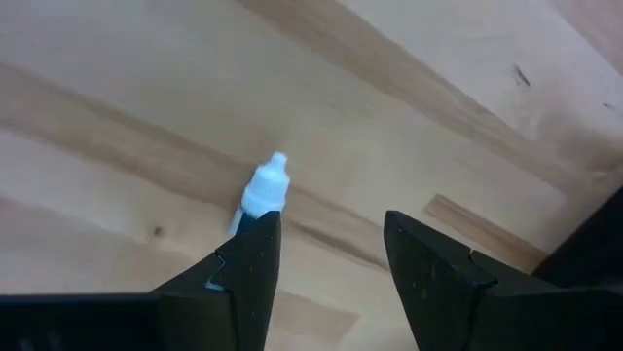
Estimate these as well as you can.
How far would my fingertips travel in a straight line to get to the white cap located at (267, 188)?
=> About 37mm.
